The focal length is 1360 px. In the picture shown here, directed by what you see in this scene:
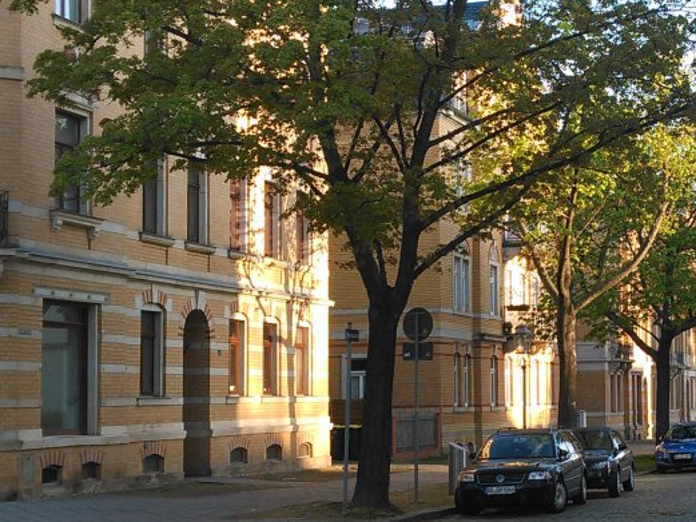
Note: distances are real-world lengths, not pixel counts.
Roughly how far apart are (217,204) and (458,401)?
16321 mm

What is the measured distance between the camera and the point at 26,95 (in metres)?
24.4

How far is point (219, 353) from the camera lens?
31.7m

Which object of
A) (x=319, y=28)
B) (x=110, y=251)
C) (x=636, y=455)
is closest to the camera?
(x=319, y=28)

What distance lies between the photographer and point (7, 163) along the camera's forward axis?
981 inches

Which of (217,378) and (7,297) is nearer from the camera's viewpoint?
(7,297)

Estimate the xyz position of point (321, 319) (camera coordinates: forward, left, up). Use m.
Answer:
(38.20, 0.71, -1.63)

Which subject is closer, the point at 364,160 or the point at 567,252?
the point at 364,160

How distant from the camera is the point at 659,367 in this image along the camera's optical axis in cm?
4454

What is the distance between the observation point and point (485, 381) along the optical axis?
4817cm

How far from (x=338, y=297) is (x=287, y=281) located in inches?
400

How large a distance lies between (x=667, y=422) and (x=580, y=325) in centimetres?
1730

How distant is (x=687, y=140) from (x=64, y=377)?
62.1 feet

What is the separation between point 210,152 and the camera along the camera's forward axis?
21.5 meters

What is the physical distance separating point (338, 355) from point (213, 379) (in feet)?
46.6

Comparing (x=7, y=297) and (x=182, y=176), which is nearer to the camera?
(x=7, y=297)

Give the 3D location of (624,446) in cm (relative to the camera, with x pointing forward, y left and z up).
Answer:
(2848, -586, -395)

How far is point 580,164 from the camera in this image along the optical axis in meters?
22.1

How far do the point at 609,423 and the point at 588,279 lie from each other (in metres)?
22.1

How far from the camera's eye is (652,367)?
72.3 meters

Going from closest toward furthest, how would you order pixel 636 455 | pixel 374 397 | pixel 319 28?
pixel 319 28, pixel 374 397, pixel 636 455

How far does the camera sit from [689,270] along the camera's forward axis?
139 ft

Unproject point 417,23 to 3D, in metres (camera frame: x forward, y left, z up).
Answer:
(21.27, -1.09, 3.69)
